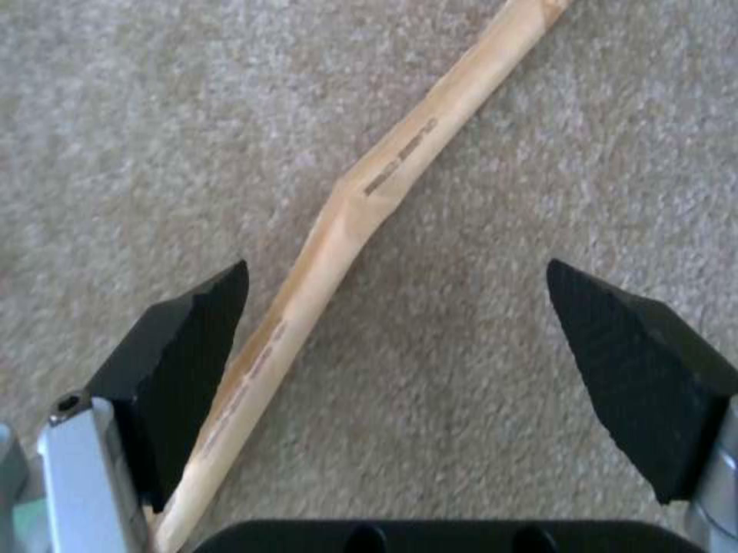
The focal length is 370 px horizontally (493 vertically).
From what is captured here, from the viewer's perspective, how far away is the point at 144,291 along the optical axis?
0.128 metres

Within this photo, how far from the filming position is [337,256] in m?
0.124

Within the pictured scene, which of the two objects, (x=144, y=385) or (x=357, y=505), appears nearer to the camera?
(x=144, y=385)

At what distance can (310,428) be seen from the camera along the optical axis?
125mm

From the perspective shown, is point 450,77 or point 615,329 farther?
point 450,77

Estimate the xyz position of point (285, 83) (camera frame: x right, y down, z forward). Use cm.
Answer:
(-3.2, -5.6, 14.2)

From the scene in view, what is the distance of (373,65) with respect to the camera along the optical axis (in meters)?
0.145

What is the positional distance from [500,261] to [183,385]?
107 mm

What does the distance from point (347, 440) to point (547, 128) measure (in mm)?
117

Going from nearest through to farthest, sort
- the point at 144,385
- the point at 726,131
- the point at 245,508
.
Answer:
1. the point at 144,385
2. the point at 245,508
3. the point at 726,131

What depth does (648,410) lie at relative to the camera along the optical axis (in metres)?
0.082

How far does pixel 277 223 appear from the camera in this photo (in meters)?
0.134

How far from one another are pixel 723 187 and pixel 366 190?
13.9cm

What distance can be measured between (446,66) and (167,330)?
0.404 ft

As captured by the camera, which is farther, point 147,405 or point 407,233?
point 407,233

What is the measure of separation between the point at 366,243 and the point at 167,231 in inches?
2.79

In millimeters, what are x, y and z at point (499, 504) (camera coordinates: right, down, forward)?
(43, 57, 123)

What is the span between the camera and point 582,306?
10.4 cm

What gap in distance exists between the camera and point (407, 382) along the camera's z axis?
0.128m

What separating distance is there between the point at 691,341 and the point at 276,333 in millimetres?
109

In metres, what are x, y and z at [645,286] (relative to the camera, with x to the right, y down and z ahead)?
(0.102, 0.003, 0.136)

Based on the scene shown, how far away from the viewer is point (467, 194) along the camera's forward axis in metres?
0.140

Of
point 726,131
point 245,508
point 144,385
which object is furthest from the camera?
point 726,131
